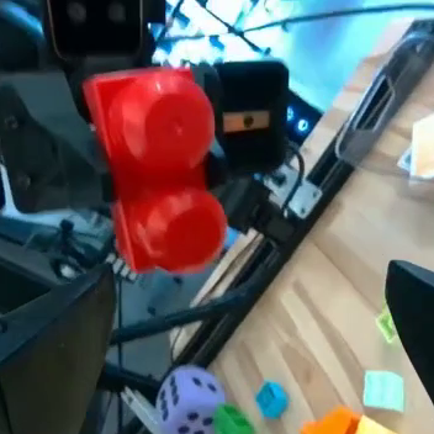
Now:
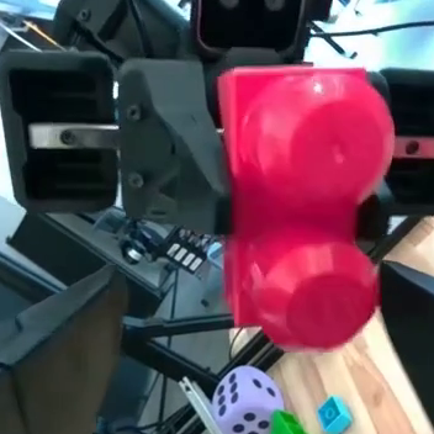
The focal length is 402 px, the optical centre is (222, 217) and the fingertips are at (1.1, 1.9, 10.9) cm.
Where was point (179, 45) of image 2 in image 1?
[39, 58]
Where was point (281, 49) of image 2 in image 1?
[129, 56]
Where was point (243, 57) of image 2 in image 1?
[99, 65]
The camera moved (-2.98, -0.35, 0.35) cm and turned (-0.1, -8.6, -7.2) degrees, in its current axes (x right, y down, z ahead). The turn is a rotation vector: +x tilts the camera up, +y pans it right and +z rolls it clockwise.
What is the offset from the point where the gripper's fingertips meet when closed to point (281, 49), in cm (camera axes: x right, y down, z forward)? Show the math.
In image 1: (129, 56)
Lens distortion: small
With the camera's turn undone = (129, 56) rotated by (0.1, 8.6, 7.2) degrees = (211, 52)
Disparity in x = 211 − 281 = -70 px
Pixels from centre = 211 − 222 = -11 px
Depth = (focal length × move right − pixels from centre × move ahead) / disparity = (402 × (-2.98) − (-11) × 0.35) / (-70) = (-1197.96 − (-3.85)) / (-70) = -1194.11 / (-70) = 17.1 cm
Right of the camera = (x − centre x) × depth / focal length = (281 − 222) × 17.1 / 402 = 2.5 cm
Down from the camera = (y − centre y) × depth / focal length = (49 − 217) × 17.1 / 402 = -7.1 cm
From the fingertips = (right, down, depth) − fingertips = (2.5, -7.1, 17.1) − (1.1, 1.9, 10.9) = (1.4, -9.0, 6.2) cm
Between the fingers? no
